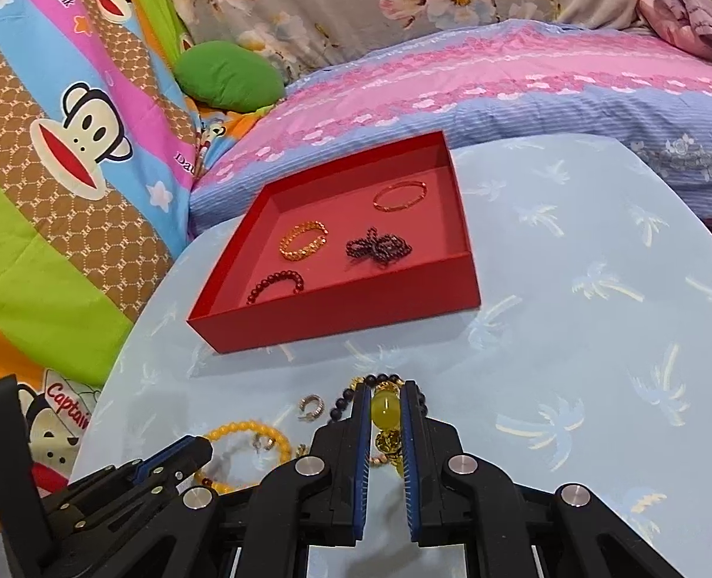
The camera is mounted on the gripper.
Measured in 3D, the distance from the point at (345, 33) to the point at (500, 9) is 52.1 cm.
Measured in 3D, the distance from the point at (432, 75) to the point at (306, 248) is 54.6 cm.
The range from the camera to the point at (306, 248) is 37.8 cm.
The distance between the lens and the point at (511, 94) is 45.5 cm.
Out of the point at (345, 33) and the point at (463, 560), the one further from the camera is the point at (345, 33).
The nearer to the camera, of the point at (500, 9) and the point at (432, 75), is the point at (432, 75).
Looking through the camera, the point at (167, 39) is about 78.4 cm away.
